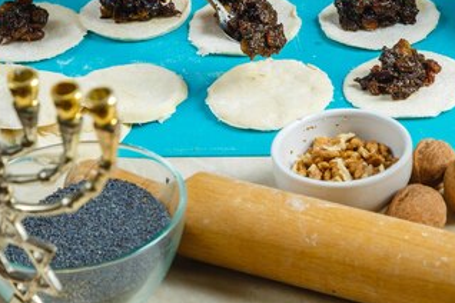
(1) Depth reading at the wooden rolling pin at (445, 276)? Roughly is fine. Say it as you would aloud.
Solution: forty inches
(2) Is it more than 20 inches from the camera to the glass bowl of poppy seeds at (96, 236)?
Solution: yep
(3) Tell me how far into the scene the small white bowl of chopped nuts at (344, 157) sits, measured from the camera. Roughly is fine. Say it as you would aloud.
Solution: forty-five inches
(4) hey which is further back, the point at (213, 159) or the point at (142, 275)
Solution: the point at (213, 159)
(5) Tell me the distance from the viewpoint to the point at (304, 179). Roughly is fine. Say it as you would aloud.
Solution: forty-four inches
